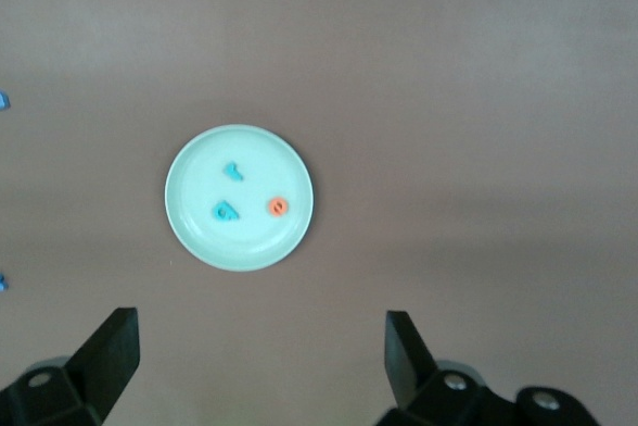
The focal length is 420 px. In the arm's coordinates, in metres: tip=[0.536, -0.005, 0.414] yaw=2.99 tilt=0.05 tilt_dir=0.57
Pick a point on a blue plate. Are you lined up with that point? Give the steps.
Blue plate: at (239, 186)
Where the gripper would land: (293, 166)
Error right in the picture ≈ -0.076 m
Error up in the picture ≈ -0.029 m
Picture right, in the arm's axes = (cos(yaw), sin(yaw)) = (cos(2.99), sin(2.99)) = (-0.989, 0.151)
Picture up, in the arm's axes = (-sin(yaw), cos(yaw)) = (-0.151, -0.989)
Move = error right × picture right + error up × picture up = -0.076 × (-0.989, 0.151) + (-0.029) × (-0.151, -0.989) = (0.080, 0.017) m
Goal = tip + move = (0.536, -0.005) + (0.080, 0.017) = (0.616, 0.012) m
Distance to move = √(0.080² + 0.017²) = 0.082 m
Lined up (within 0.02 m)? 0.082 ≥ 0.02, so no
